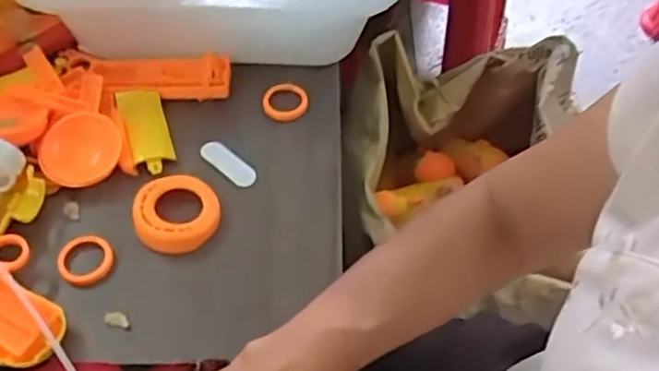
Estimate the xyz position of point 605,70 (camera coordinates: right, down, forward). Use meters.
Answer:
(0.690, -0.288, 1.697)

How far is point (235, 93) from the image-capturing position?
541 mm

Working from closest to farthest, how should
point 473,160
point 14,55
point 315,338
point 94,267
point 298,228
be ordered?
point 315,338, point 94,267, point 298,228, point 14,55, point 473,160

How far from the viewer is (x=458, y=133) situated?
107.1 cm

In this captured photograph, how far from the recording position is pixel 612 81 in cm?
165.6

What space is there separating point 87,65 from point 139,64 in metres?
0.054

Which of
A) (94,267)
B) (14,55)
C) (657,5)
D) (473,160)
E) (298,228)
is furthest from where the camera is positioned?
(657,5)

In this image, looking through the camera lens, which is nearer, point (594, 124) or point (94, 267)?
point (594, 124)

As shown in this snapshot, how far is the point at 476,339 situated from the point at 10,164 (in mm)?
361

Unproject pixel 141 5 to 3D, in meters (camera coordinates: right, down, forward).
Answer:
(-0.131, -0.126, 0.474)

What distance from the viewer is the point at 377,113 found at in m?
0.876

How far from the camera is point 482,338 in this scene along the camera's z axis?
1.732 ft

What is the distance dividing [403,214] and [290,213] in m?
0.464

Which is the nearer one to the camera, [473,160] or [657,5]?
[473,160]

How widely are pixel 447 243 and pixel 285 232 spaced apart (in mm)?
133

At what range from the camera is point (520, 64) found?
0.954m

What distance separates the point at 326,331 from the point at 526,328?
23.0 centimetres

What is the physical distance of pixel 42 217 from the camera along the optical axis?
46.7cm

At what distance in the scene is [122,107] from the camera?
515mm

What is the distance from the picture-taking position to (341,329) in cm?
36.9

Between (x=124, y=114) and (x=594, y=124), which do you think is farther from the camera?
(x=124, y=114)

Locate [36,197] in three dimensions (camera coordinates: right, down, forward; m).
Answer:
(-0.200, 0.008, 0.461)
